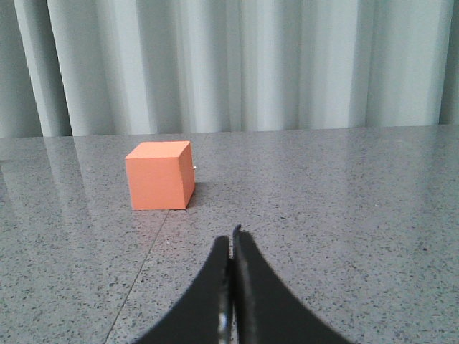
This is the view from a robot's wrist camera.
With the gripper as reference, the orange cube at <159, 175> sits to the left.
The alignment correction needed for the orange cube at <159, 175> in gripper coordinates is 7.8 centimetres to the left and 7.5 centimetres down.
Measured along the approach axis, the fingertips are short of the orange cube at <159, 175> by 25.5 centimetres.
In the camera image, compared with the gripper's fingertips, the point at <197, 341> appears lower.
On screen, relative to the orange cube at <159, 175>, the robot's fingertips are lower.
